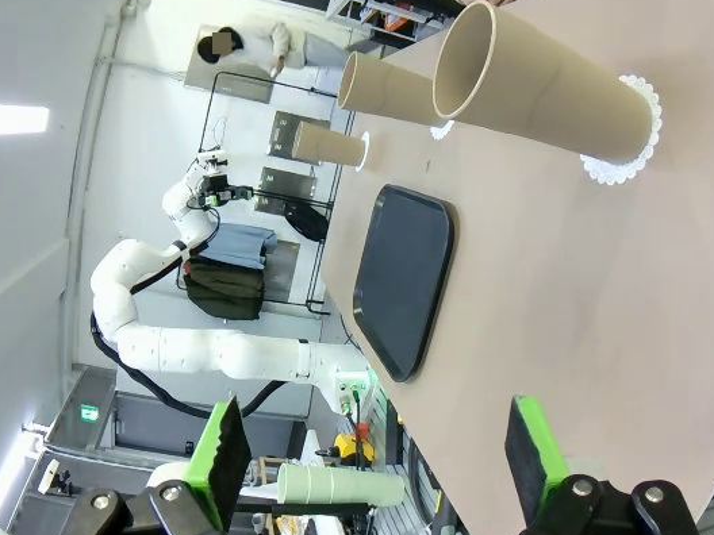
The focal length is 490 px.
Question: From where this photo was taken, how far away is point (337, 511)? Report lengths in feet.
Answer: 2.9 ft from the camera.

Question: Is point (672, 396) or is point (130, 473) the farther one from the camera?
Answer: That would be point (130, 473).

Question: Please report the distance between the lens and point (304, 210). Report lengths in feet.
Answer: I'd say 14.4 ft.

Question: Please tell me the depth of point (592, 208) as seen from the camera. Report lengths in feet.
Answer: 1.3 ft from the camera.

